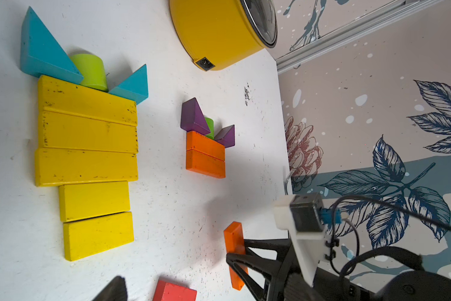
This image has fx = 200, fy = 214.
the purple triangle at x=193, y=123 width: 0.038 metres
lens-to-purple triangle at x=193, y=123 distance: 0.302 metres
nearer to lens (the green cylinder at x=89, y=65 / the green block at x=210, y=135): the green cylinder
